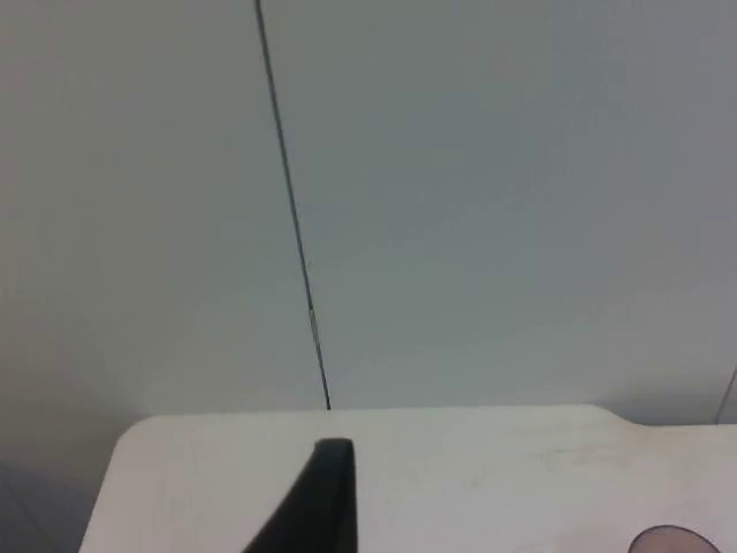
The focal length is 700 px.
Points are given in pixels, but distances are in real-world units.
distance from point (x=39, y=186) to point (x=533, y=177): 36.9cm.
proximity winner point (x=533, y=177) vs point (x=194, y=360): Point (x=533, y=177).
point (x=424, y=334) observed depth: 64.9cm.
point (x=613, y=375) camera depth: 69.8cm.
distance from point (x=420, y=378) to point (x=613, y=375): 18.9cm.
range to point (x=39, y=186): 53.1cm.
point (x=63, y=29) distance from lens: 44.6cm.
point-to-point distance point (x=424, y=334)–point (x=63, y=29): 37.6cm.
